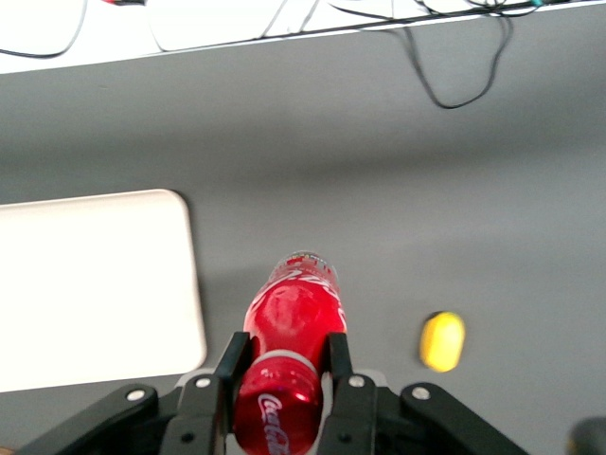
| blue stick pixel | Can't see any blue stick |
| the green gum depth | Not found |
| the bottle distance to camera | 13.9 centimetres |
